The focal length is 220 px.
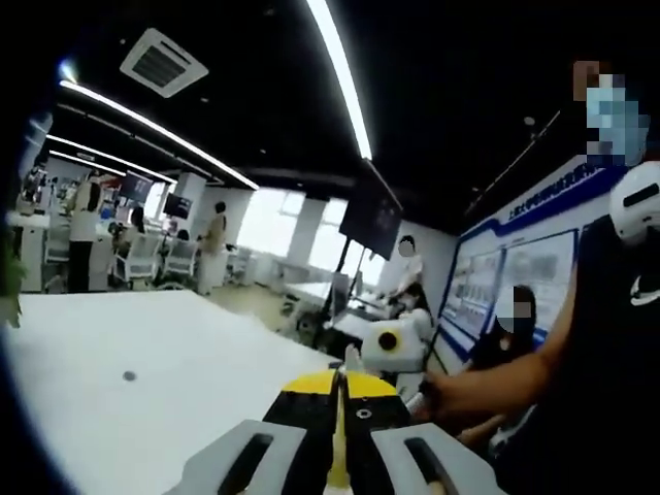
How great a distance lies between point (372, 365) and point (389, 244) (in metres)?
1.121

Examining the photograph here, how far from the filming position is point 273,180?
15.656 ft

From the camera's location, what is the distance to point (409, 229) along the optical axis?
4473mm

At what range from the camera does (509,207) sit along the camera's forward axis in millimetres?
2009

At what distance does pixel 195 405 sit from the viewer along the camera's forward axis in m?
0.339

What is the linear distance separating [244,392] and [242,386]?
0.028m

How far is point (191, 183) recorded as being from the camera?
14.838 feet

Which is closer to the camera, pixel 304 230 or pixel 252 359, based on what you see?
pixel 252 359

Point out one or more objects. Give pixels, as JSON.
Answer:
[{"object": "bag", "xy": [339, 454]}]

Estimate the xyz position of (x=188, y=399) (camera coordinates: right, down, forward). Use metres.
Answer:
(-0.354, 0.305, 0.344)

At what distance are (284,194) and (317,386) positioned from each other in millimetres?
5530

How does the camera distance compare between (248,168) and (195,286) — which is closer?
(195,286)

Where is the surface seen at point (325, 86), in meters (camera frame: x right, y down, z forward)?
(-0.168, -1.983, 1.760)

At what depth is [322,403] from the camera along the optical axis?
74mm

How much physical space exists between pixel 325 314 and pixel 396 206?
748 millimetres

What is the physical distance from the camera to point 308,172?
161.30 inches

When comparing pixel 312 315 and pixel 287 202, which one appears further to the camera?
pixel 287 202

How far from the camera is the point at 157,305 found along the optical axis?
0.700m
